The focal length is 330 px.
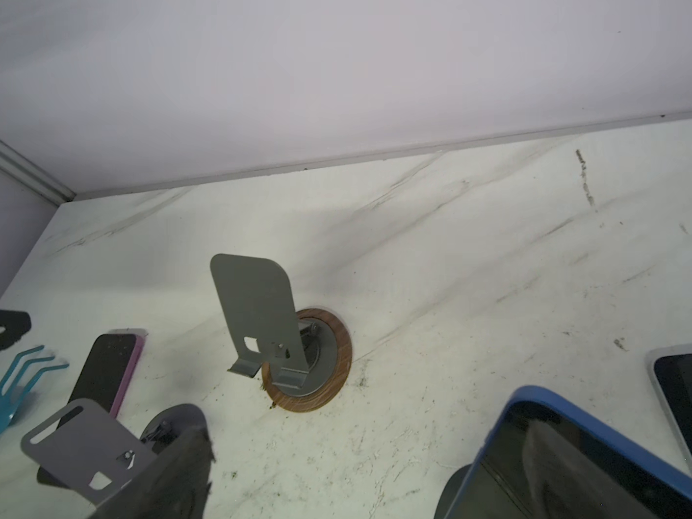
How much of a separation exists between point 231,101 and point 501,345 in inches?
16.32

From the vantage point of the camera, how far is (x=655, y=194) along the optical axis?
29.7 cm

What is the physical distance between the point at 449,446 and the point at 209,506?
0.703 ft

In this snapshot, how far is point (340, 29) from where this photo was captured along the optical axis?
33.8 cm

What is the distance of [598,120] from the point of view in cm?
37.3

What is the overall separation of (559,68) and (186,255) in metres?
0.495

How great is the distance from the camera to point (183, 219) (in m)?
0.501

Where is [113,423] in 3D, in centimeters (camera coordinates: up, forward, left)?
(-11.7, 26.4, 17.8)

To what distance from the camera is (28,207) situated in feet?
2.084

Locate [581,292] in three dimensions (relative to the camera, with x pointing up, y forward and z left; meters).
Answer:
(-0.027, 0.278, -0.207)

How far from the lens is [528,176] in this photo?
34.8 centimetres

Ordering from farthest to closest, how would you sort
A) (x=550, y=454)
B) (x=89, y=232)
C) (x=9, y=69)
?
(x=89, y=232), (x=9, y=69), (x=550, y=454)

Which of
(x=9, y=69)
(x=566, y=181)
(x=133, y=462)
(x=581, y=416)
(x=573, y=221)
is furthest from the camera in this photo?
(x=9, y=69)

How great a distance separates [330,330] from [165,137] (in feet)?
1.281

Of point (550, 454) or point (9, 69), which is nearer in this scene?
point (550, 454)

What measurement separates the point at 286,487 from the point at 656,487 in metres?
0.265

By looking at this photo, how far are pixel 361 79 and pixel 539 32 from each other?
0.185 meters

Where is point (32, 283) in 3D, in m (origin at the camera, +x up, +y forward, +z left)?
(-0.035, 0.543, 0.490)

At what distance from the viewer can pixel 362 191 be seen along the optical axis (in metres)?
0.415

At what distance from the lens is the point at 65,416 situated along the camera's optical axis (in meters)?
0.352

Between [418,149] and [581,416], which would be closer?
[581,416]

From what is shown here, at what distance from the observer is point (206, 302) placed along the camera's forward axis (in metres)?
0.411

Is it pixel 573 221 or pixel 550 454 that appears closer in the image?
pixel 550 454
